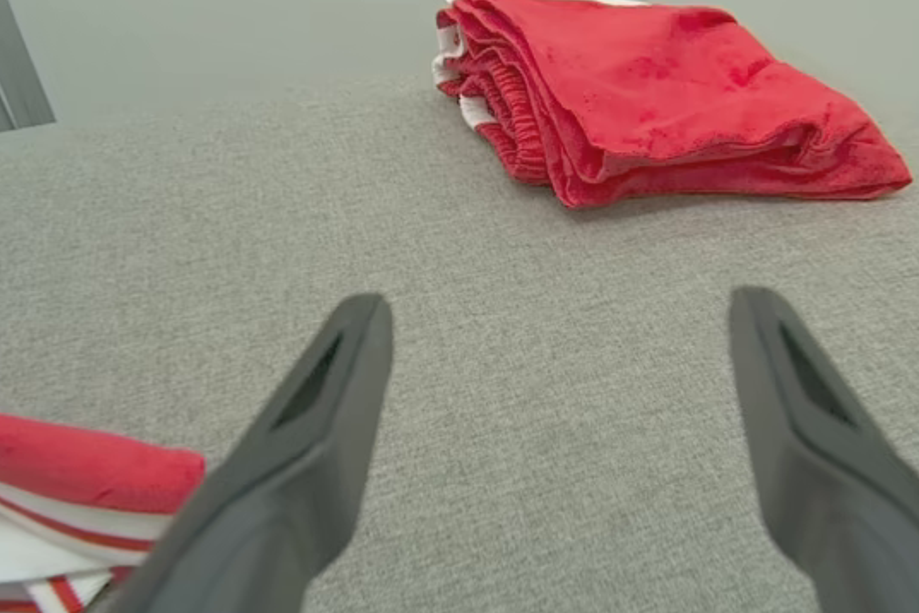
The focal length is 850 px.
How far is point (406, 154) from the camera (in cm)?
37.7
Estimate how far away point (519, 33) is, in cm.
34.6
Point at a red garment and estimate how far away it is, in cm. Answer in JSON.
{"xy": [632, 100], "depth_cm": 33.2}
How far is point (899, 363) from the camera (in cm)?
26.2
